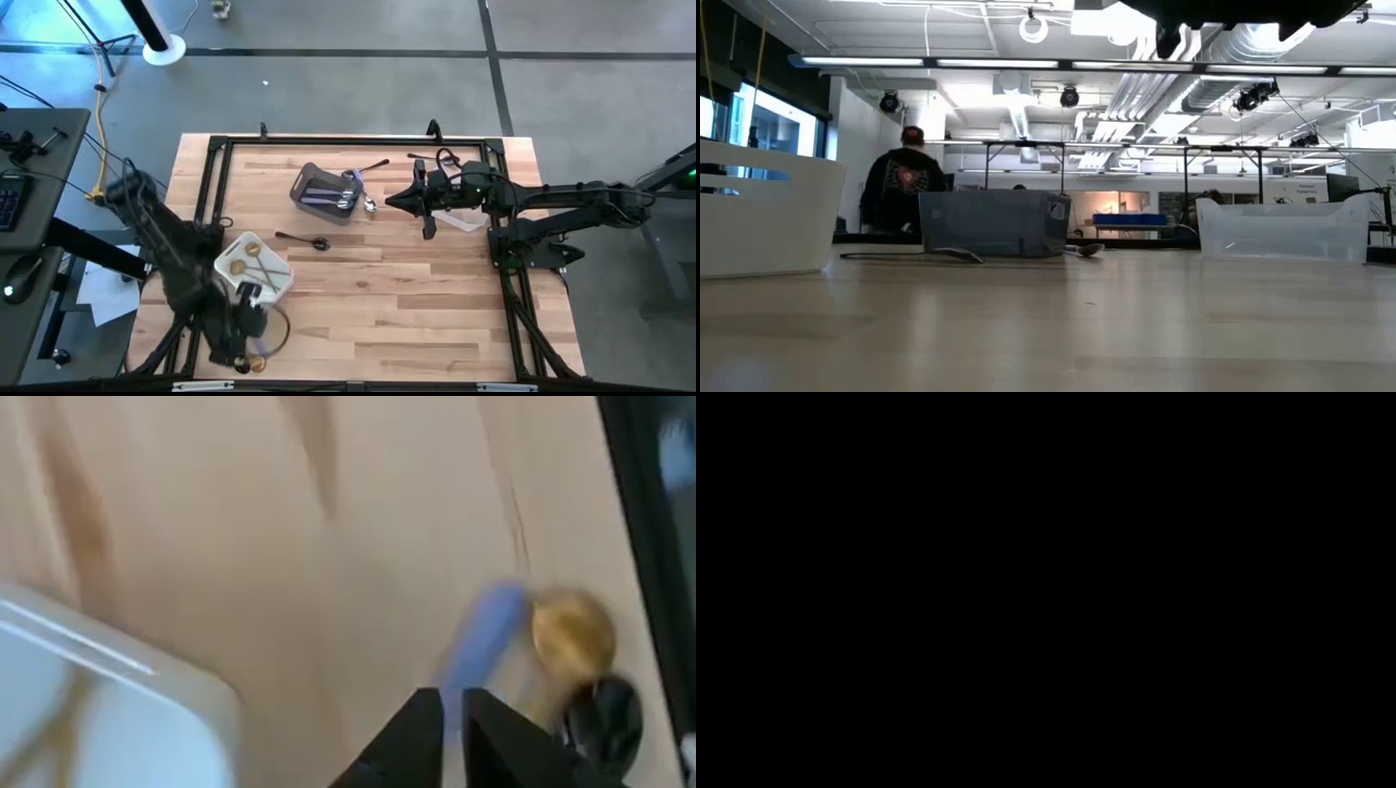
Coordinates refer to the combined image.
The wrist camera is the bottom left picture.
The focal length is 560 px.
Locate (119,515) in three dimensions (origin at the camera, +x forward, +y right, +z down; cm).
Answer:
(23.7, -9.2, -3.1)

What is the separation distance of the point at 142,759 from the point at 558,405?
0.230m

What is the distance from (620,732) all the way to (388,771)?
20.4 cm

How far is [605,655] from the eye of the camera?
9.28 inches

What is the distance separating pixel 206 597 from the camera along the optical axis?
23.7cm

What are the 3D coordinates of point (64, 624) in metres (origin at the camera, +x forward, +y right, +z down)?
(0.234, -0.112, 0.013)

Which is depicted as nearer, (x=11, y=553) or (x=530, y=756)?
(x=530, y=756)

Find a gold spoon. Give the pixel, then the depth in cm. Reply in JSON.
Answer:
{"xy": [572, 630], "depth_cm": 23.6}

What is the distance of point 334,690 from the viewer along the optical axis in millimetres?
236

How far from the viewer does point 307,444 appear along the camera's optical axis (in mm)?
238

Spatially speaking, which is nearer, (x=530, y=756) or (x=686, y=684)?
(x=530, y=756)

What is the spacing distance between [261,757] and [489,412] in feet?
0.573

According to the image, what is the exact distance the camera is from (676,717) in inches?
9.27

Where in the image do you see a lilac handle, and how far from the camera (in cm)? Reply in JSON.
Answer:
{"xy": [485, 630], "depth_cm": 23.6}

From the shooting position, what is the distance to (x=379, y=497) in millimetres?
238

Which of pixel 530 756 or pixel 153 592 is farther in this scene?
pixel 153 592

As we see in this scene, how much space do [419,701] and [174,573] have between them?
0.164 meters

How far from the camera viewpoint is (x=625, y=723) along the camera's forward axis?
0.766ft

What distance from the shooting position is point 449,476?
0.238 meters
